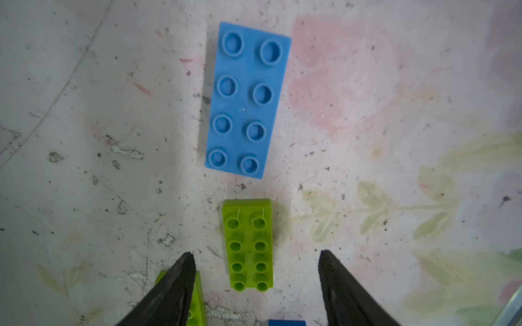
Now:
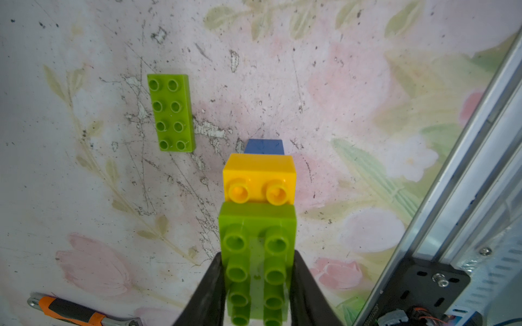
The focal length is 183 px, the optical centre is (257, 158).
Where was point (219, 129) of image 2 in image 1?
[235, 312]
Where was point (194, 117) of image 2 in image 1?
[206, 304]
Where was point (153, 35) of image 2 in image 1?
[160, 240]
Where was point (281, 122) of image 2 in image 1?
[303, 306]
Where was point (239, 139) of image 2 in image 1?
[257, 321]
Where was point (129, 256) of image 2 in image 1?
out of view
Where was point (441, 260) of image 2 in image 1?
out of view
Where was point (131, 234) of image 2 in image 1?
out of view
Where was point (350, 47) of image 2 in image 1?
[377, 247]
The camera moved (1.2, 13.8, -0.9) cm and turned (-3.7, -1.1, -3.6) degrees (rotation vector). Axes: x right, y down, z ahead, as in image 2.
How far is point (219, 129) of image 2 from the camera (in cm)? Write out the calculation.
Match in image 1: (235, 312)
Lens distortion: small, but non-square pixels can throw off triangulation
Depth by eye: about 17.3 cm
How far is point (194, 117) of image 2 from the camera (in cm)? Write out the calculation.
Match in image 1: (206, 304)
Lens distortion: small, but non-square pixels can throw off triangulation
Depth by eye: about 17.1 cm
